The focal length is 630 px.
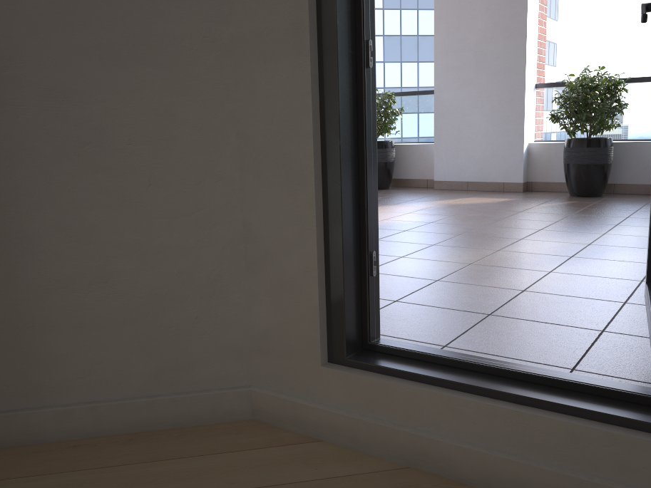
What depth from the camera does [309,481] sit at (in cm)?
146

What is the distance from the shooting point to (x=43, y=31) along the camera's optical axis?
5.05 ft

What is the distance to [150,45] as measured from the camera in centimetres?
158

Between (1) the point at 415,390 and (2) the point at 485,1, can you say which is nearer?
(1) the point at 415,390

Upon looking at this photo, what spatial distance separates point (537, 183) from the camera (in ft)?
21.4

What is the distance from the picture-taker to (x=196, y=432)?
172 centimetres

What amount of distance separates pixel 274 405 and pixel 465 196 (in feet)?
16.1

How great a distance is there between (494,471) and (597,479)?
22 cm

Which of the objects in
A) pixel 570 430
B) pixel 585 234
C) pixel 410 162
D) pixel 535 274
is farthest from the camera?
pixel 410 162

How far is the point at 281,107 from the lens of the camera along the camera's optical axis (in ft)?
5.13

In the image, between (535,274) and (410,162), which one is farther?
(410,162)

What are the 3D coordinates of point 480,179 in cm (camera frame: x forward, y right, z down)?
(671, 165, -69)

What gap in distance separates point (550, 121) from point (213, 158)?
5088mm

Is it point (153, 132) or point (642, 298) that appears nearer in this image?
point (153, 132)

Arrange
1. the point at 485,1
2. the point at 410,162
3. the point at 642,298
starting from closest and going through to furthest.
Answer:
the point at 642,298 → the point at 485,1 → the point at 410,162

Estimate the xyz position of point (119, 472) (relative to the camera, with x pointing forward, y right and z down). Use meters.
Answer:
(1.53, -0.50, 0.55)

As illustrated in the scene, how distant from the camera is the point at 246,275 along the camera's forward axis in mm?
1725

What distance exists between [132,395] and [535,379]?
3.45 feet

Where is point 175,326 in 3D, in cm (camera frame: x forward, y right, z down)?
(171, -40, 22)

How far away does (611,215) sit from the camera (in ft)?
15.5

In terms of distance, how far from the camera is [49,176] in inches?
62.8

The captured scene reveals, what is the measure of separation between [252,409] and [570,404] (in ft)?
2.84

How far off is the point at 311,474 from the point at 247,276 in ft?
1.78
